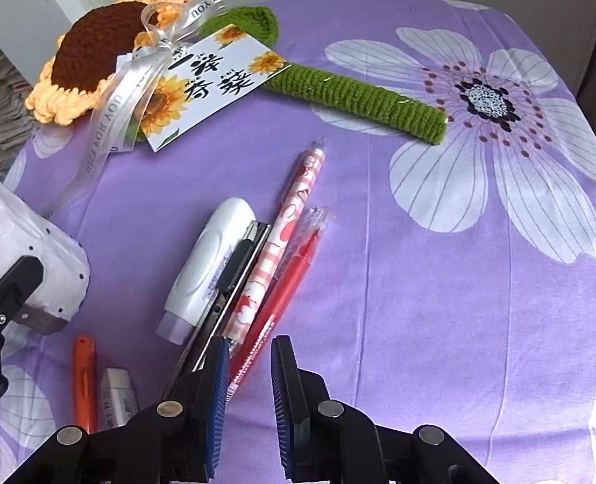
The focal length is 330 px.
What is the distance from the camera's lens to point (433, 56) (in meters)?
0.24

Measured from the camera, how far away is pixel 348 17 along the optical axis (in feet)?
0.93

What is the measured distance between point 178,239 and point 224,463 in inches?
4.96

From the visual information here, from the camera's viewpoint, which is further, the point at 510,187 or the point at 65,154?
the point at 65,154

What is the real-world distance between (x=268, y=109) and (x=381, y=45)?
0.417 feet

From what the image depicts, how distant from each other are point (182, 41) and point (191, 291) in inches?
8.62

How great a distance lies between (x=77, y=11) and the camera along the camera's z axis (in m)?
0.44

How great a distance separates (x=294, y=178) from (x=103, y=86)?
0.676 feet

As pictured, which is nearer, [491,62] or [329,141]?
[329,141]

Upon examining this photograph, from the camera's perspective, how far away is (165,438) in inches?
2.42

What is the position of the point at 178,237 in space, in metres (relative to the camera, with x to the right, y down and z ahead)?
(-0.070, -0.003, 0.186)

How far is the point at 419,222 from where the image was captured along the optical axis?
0.17m

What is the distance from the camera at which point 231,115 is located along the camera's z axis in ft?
0.76

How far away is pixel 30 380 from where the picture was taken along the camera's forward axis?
152 mm

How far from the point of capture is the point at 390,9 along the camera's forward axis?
28.6cm

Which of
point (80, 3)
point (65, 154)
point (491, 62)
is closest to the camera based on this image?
point (491, 62)

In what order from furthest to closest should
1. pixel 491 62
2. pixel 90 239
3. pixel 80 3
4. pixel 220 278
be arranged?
1. pixel 80 3
2. pixel 491 62
3. pixel 90 239
4. pixel 220 278

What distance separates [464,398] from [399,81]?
214 millimetres

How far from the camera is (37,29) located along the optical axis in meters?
0.42

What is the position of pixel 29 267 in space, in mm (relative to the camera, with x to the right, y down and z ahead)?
(-136, 11, 129)

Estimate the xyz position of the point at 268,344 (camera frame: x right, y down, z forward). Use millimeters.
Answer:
(-13, 48, 150)

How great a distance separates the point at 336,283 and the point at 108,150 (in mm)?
185
